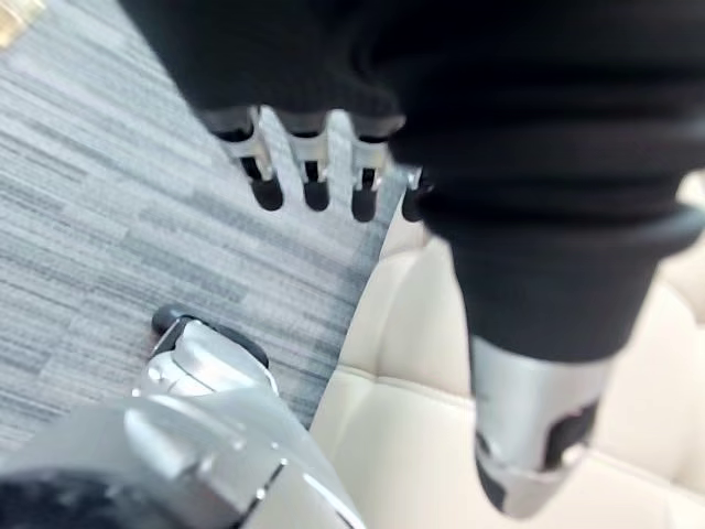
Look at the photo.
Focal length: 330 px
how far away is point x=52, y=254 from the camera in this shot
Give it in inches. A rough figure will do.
approx. 19 inches
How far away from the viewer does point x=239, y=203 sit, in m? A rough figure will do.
approx. 0.58 meters
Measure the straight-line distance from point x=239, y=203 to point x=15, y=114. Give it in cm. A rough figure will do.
approx. 34 centimeters
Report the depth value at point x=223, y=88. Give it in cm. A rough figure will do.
approx. 8 centimeters
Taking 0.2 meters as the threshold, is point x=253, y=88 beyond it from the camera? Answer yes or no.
no
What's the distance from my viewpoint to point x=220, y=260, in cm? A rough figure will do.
approx. 55 centimeters
